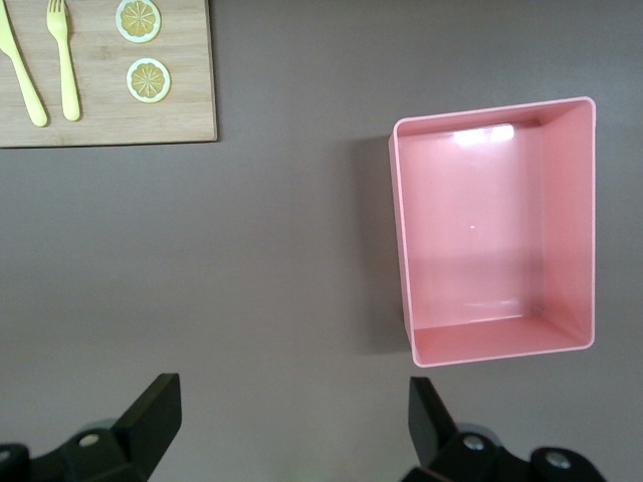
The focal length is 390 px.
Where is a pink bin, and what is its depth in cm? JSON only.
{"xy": [494, 183], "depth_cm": 56.8}
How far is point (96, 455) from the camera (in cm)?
9.9
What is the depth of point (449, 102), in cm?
54.9
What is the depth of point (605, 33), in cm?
53.2
